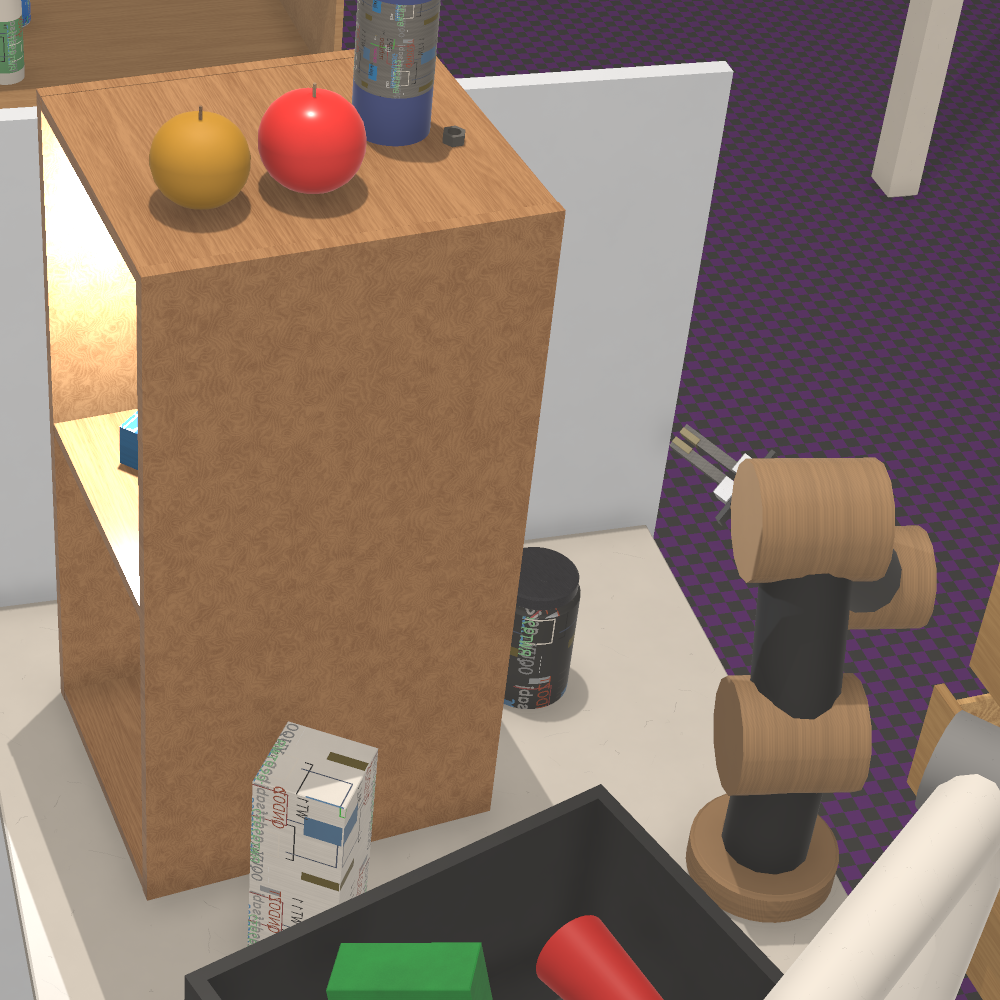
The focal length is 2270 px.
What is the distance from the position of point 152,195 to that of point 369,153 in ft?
0.561

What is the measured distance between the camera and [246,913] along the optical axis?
6.270 ft

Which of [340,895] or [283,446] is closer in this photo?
[283,446]

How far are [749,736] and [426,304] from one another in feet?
1.532

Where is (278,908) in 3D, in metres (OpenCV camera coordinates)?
(-0.179, 0.330, 1.834)

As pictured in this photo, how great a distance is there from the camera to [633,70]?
2.028 metres

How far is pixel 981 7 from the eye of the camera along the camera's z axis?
4874 mm

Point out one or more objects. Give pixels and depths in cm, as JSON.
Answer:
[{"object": "box", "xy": [309, 828], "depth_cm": 176.6}, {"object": "jar", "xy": [542, 629], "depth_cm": 206.5}]

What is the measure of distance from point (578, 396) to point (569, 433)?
0.148ft

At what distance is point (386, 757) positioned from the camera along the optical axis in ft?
6.320

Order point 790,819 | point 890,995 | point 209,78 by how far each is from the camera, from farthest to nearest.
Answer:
1. point 790,819
2. point 209,78
3. point 890,995

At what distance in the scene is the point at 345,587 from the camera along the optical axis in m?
1.782

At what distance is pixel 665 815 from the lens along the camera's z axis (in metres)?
2.044

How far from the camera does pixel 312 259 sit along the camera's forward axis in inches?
61.95

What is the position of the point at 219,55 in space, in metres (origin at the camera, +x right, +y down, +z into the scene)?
(-0.348, -0.552, 2.821)

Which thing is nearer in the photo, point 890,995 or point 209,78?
point 890,995

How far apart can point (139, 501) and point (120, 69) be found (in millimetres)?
1249

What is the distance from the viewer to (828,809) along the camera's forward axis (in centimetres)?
295.8
